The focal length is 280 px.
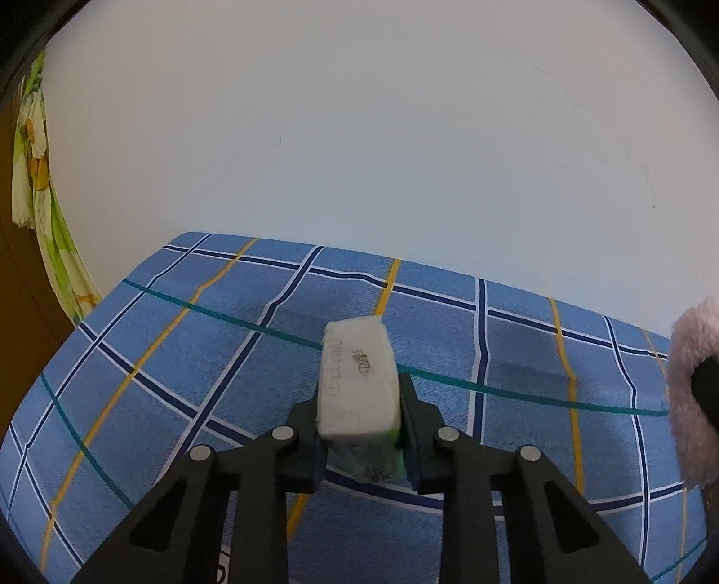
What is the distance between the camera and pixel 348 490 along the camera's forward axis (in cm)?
11.8

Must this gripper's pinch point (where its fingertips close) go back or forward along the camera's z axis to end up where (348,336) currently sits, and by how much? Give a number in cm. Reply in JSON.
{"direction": "back", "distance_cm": 2.2}

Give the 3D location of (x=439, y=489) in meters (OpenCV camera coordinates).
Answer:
(0.024, 0.054, 0.067)

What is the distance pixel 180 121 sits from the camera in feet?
0.735

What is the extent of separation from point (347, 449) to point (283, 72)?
0.282 meters

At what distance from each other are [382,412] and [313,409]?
0.086 feet

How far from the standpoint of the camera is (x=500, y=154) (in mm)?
180

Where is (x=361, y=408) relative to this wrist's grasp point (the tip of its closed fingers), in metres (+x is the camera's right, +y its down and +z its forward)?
(0.001, -0.001, -0.042)

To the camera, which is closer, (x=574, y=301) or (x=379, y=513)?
(x=379, y=513)

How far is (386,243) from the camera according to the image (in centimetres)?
26.8

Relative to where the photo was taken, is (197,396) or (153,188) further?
(153,188)

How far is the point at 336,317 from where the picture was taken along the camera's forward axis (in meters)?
0.212

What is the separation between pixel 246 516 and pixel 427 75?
0.265 meters

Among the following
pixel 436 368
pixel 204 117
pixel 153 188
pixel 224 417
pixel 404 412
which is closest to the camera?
pixel 404 412

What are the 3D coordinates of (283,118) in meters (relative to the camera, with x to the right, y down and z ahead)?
(-0.070, -0.174, 0.208)

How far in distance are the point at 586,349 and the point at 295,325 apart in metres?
0.257

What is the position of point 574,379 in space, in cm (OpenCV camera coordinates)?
(17.1, 5.8, 16.7)

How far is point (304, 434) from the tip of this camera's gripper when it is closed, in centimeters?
5.0

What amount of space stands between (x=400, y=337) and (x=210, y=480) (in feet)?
0.523

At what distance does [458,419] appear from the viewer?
150 millimetres

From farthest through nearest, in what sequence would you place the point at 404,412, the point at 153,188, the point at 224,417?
1. the point at 153,188
2. the point at 224,417
3. the point at 404,412

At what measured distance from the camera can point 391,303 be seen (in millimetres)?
226

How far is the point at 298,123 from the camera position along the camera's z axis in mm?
209

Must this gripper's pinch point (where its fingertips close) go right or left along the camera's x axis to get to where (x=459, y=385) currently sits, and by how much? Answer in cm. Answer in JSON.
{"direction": "right", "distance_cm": 6.6}

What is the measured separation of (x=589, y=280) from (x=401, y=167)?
22.3 centimetres

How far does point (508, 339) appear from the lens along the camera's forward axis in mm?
199

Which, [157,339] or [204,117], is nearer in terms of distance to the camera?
[157,339]
